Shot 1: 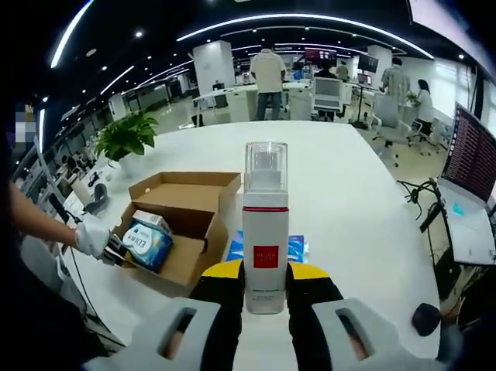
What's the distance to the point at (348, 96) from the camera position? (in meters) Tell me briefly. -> Approximately 3.39 m.
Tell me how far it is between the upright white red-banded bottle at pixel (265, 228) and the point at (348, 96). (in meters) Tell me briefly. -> ~4.76 m
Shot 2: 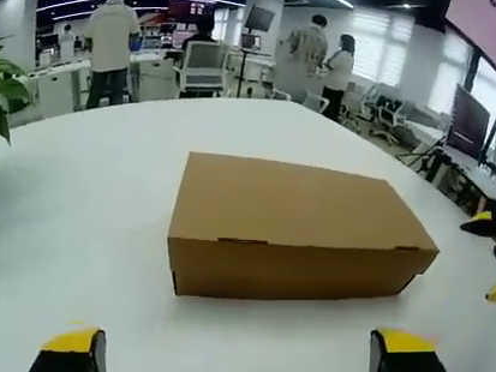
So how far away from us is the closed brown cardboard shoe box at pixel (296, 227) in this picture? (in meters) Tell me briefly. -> Estimated at 0.22 m.
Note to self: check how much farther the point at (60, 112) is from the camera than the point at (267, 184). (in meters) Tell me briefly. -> By about 1.93 m.
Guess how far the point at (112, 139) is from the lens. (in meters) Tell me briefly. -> About 0.54 m.
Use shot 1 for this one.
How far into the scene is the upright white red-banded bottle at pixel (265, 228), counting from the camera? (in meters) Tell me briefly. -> It's about 0.09 m away.
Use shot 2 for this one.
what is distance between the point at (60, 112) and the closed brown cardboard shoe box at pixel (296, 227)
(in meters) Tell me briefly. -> Approximately 3.05 m.
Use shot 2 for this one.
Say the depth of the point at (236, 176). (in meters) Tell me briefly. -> It's about 0.28 m away.
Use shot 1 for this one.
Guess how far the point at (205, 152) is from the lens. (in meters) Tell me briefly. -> Depth: 0.72 m.
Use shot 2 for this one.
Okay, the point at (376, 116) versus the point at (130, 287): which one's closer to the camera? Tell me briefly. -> That's the point at (130, 287).
